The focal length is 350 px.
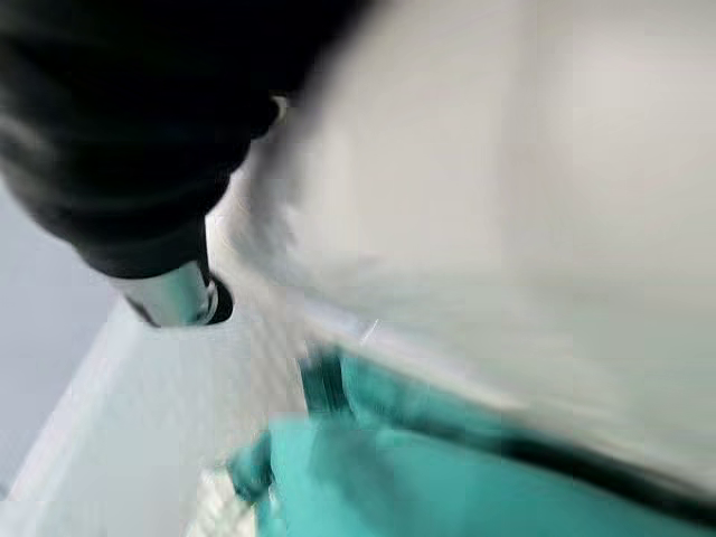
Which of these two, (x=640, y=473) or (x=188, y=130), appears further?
(x=640, y=473)

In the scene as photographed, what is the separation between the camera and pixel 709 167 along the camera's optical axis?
0.08 metres

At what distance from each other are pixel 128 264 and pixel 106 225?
0.95 inches

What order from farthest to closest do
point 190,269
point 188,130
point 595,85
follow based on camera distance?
point 190,269 > point 595,85 > point 188,130

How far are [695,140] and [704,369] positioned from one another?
6.1cm

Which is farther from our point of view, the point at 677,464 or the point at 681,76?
the point at 677,464

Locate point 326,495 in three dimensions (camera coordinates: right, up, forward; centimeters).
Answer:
(-0.4, -5.8, 9.8)

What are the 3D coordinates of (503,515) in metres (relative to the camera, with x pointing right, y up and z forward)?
(0.033, -0.046, 0.071)

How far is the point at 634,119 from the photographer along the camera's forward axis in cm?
8.1

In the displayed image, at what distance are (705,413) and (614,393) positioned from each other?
0.074ft

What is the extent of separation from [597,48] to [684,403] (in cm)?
9.8

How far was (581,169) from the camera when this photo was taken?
0.09 metres

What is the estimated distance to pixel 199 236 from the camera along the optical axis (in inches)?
3.43

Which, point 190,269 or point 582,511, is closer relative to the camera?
point 582,511

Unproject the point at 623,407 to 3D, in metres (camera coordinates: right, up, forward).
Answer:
(0.083, -0.036, 0.104)

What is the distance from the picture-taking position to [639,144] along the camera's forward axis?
8.2 centimetres

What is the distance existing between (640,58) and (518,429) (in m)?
0.09

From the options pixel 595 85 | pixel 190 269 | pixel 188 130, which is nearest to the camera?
pixel 188 130

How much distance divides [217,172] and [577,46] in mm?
89

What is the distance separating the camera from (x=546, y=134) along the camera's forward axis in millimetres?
92

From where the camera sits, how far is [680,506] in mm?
92

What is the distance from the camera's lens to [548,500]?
0.07 meters

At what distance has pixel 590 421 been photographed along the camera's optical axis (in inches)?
3.90
